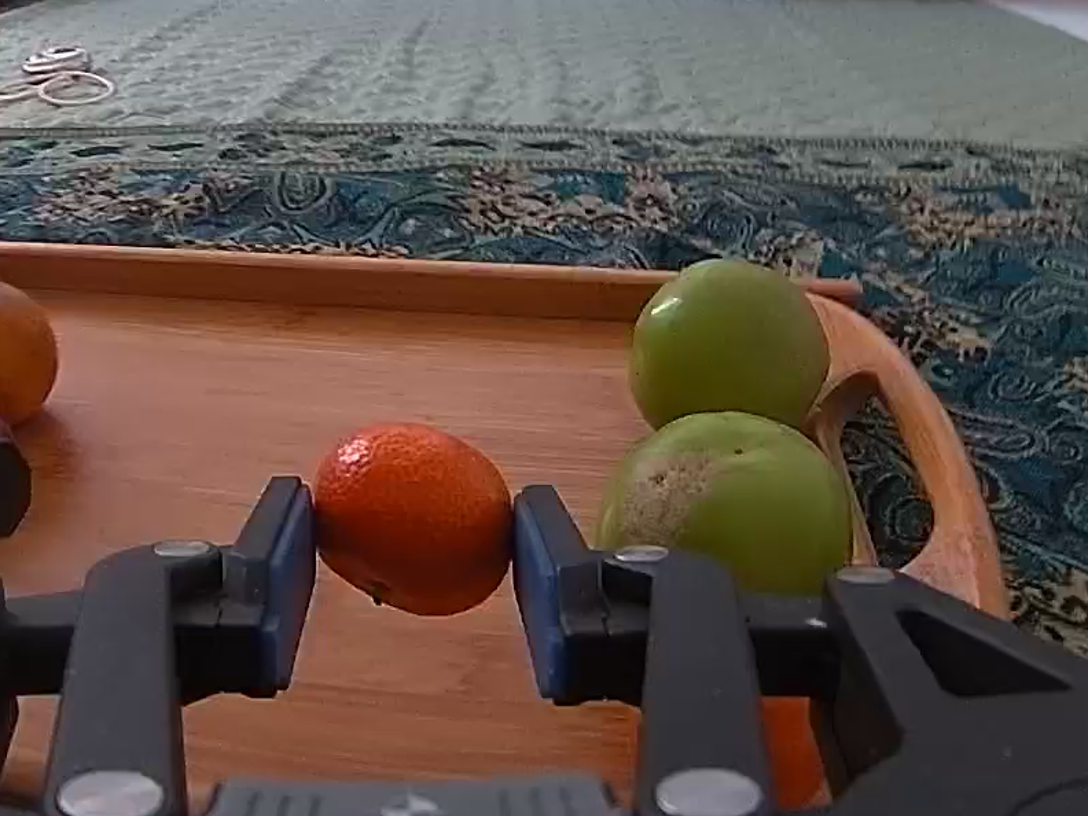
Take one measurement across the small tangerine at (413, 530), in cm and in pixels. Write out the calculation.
True size ≈ 2.8 cm
Opposite edges: (413, 423), (413, 614)
Apparent size = 614 - 423 = 191 px
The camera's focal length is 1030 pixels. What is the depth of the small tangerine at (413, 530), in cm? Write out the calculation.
Depth = focal length · true size / apparent size = 1030 · 2.8 / 191 = 15.1 cm
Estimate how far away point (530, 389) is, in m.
0.329
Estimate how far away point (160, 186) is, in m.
0.541
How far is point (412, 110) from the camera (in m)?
0.711
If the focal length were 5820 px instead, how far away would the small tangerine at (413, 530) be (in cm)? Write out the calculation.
Depth = focal length · true size / apparent size = 5820 · 2.8 / 191 = 85.3 cm
